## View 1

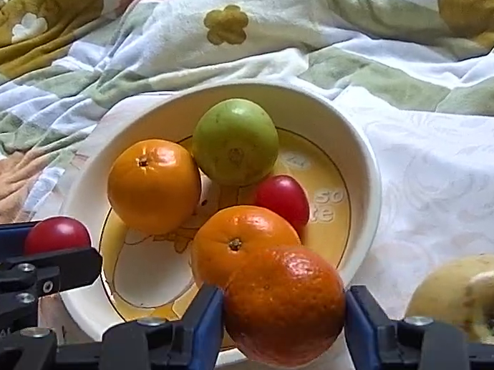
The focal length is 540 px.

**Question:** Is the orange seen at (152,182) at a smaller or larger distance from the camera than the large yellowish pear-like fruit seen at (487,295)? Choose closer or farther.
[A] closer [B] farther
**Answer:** B

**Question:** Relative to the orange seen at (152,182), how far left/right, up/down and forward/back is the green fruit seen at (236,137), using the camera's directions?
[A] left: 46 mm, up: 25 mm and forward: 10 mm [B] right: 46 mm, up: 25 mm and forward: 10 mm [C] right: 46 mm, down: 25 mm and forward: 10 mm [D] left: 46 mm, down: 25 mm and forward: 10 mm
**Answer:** B

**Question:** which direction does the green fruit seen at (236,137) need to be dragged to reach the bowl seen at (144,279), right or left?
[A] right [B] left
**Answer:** B

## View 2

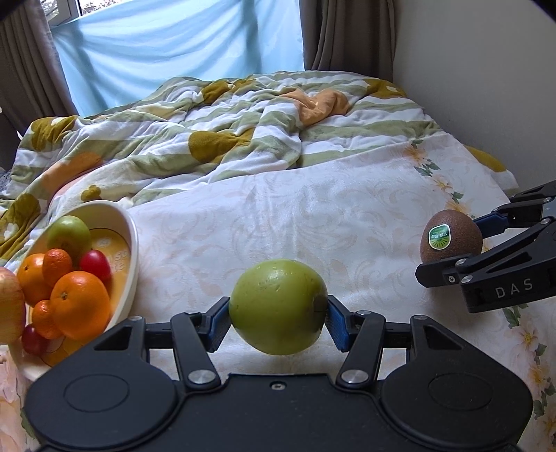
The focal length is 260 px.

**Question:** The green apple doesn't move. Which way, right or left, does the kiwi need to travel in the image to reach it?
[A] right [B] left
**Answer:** B

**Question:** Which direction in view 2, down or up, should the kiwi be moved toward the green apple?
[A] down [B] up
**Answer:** A

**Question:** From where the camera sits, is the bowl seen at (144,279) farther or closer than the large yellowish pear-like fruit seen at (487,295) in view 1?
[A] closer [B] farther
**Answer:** B

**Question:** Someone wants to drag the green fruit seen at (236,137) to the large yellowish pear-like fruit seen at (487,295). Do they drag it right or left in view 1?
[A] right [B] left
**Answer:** A

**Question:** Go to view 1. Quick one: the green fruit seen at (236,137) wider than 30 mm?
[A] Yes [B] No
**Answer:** A

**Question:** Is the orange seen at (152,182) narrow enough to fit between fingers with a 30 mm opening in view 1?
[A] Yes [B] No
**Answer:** B

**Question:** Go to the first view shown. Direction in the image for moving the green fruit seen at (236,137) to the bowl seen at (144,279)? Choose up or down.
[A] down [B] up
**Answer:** A

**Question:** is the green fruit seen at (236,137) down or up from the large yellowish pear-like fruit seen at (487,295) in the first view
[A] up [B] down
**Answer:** A

